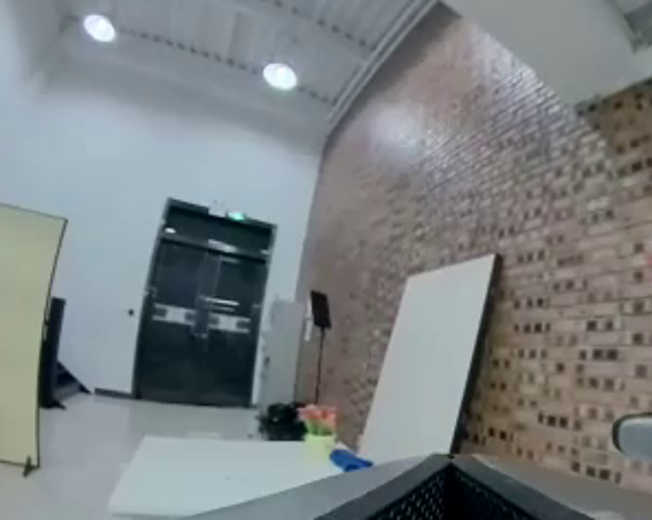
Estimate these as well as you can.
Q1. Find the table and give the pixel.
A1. (207, 483)

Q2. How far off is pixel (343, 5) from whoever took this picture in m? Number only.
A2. 4.61

